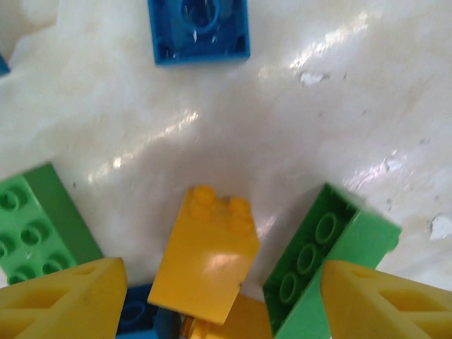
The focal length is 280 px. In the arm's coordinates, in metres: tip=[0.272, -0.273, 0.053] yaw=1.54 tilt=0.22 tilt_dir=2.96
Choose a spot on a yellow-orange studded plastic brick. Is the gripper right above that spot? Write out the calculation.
Yellow-orange studded plastic brick: at (212, 247)
Spot straight below the gripper: (222, 260)
Error right in the image ~ -0.004 m
Error up in the image ~ 0.006 m
Image right, in the arm's axes = (cos(yaw), sin(yaw)) = (cos(1.54), sin(1.54)) = (0.031, 1.000)
Image up, in the arm's axes = (-sin(yaw), cos(yaw)) = (-1.000, 0.031)
Move = error right * image right + error up * image up = -0.004 * (0.031, 1.000) + 0.006 * (-1.000, 0.031) = (-0.006, -0.004) m
Target = tip + move = (0.272, -0.273) + (-0.006, -0.004) = (0.266, -0.277) m
Length of the move = sqrt((-0.006)**2 + (-0.004)**2) = 0.007 m
Lined up (within 0.02 m)? 0.007 < 0.02, so yes
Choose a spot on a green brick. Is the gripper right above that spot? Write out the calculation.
Green brick: at (340, 229)
Spot straight below the gripper: (222, 260)
Error right in the image ~ 0.046 m
Error up in the image ~ 0.009 m
Image right, in the arm's axes = (cos(yaw), sin(yaw)) = (cos(1.54), sin(1.54)) = (0.031, 1.000)
Image up, in the arm's axes = (-sin(yaw), cos(yaw)) = (-1.000, 0.031)
Move = error right * image right + error up * image up = 0.046 * (0.031, 1.000) + 0.009 * (-1.000, 0.031) = (-0.008, 0.046) m
Target = tip + move = (0.272, -0.273) + (-0.008, 0.046) = (0.264, -0.227) m
Length of the move = sqrt((-0.008)**2 + 0.046**2) = 0.047 m
Lined up (within 0.02 m)? 0.047 >= 0.02, so no
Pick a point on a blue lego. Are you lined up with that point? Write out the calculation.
Blue lego: at (193, 31)
Spot straight below the gripper: (222, 260)
Error right in the image ~ -0.010 m
Error up in the image ~ 0.079 m
Image right, in the arm's axes = (cos(yaw), sin(yaw)) = (cos(1.54), sin(1.54)) = (0.031, 1.000)
Image up, in the arm's axes = (-sin(yaw), cos(yaw)) = (-1.000, 0.031)
Move = error right * image right + error up * image up = -0.010 * (0.031, 1.000) + 0.079 * (-1.000, 0.031) = (-0.079, -0.008) m
Target = tip + move = (0.272, -0.273) + (-0.079, -0.008) = (0.193, -0.281) m
Length of the move = sqrt((-0.079)**2 + (-0.008)**2) = 0.079 m
Lined up (within 0.02 m)? 0.079 >= 0.02, so no
